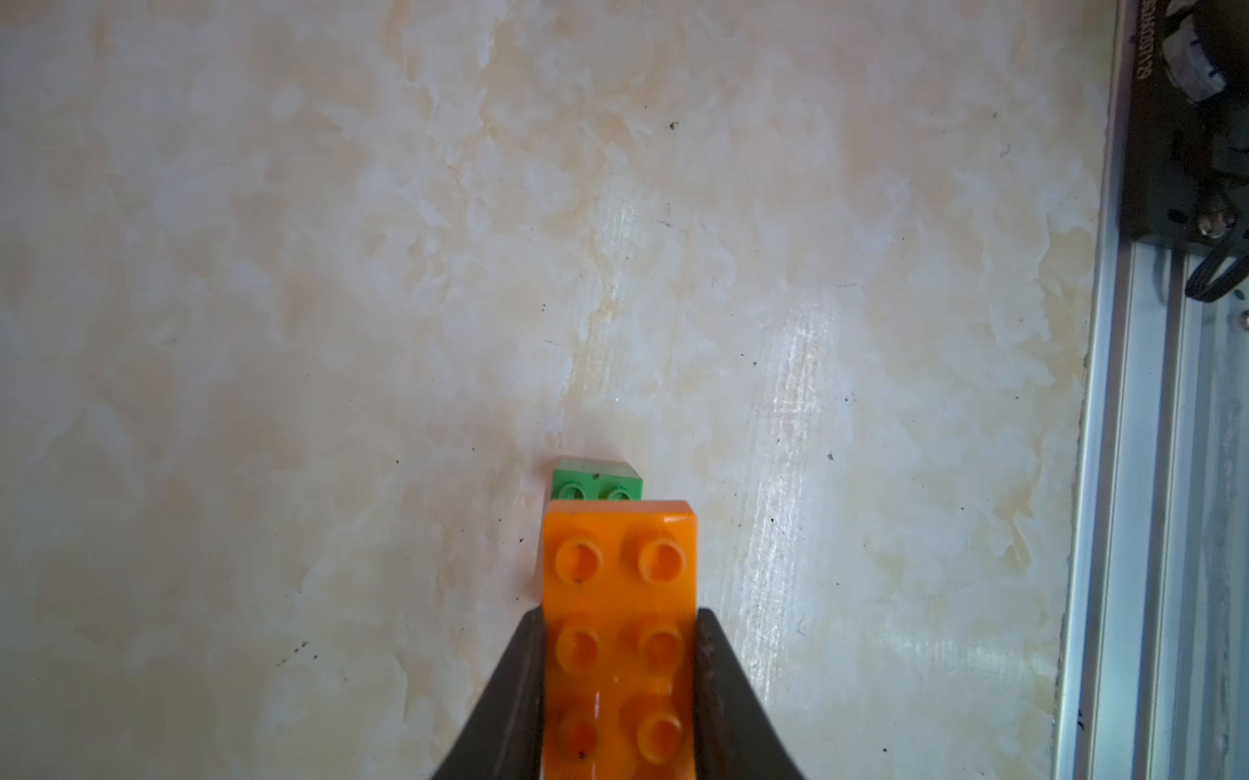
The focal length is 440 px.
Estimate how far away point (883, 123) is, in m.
0.22
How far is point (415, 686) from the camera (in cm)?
18.9
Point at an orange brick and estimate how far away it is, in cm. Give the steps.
Pixel: (620, 641)
Edge pixels: (545, 640), (694, 641)
Apparent size = √((694 - 545)² + (641 - 640)²) = 149 px
Actual size ≈ 2.8 cm
Distance = focal length × actual size / apparent size = 440 × 2.8 / 149 = 8.3 cm
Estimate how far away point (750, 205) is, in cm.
21.2
